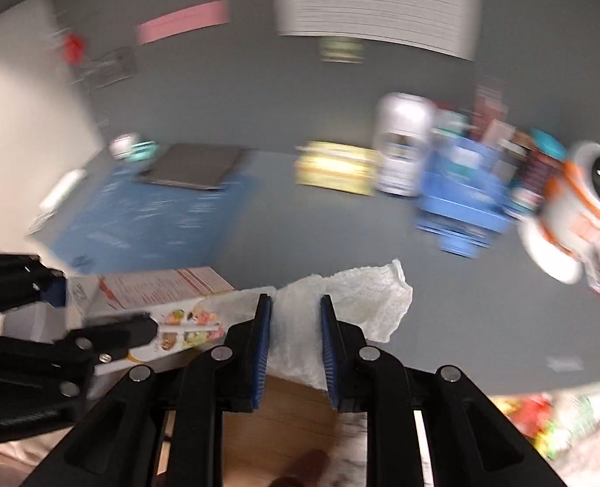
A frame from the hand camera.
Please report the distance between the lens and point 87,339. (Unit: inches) 3.4 in or so.
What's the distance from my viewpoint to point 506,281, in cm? About 34.4 cm.
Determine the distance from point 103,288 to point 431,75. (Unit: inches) Best guess: 19.3 in.
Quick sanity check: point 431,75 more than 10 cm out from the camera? yes
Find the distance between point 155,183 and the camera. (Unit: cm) Somewhere near 52.5 cm.
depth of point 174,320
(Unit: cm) Maybe 14.3 cm.
